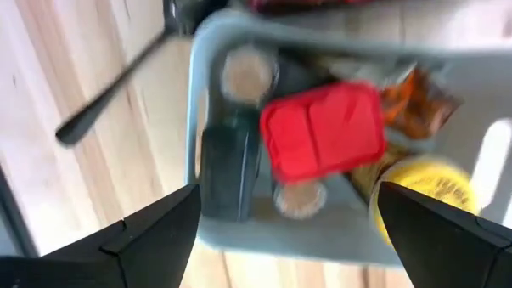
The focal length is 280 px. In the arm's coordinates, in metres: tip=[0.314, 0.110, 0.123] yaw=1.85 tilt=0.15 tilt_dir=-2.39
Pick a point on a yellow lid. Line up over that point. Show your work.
Yellow lid: pixel (430, 177)
Spot straight below the gripper: (294, 165)
Offset right in the picture ≈ 0.064 m
Offset up in the picture ≈ 0.001 m
Picture right, in the arm's axes = (cos(yaw), sin(yaw)) = (cos(1.85), sin(1.85)) = (-0.276, 0.961)
Picture up, in the arm's axes = (-sin(yaw), cos(yaw)) = (-0.961, -0.276)
Move = offset right * picture right + offset up * picture up = 0.064 * (-0.276, 0.961) + 0.001 * (-0.961, -0.276) = (-0.019, 0.061) m
New position = tip + move = (0.314, 0.110) + (-0.019, 0.061) = (0.295, 0.171) m
Length of the move = sqrt((-0.019)^2 + 0.061^2) = 0.064 m
Lined up already (within 0.02 m)? 0.064 >= 0.02, so no
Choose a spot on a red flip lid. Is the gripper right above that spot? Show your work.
Red flip lid: pixel (321, 123)
Spot straight below the gripper: (294, 165)
Offset right in the picture ≈ 0.014 m
Offset up in the picture ≈ 0.023 m
Picture right, in the arm's axes = (cos(yaw), sin(yaw)) = (cos(1.85), sin(1.85)) = (-0.276, 0.961)
Picture up, in the arm's axes = (-sin(yaw), cos(yaw)) = (-0.961, -0.276)
Move = offset right * picture right + offset up * picture up = 0.014 * (-0.276, 0.961) + 0.023 * (-0.961, -0.276) = (-0.026, 0.007) m
New position = tip + move = (0.314, 0.110) + (-0.026, 0.007) = (0.288, 0.117) m
Length of the move = sqrt((-0.026)^2 + 0.007^2) = 0.027 m
Lined up (within 0.02 m)? 0.027 >= 0.02, so no
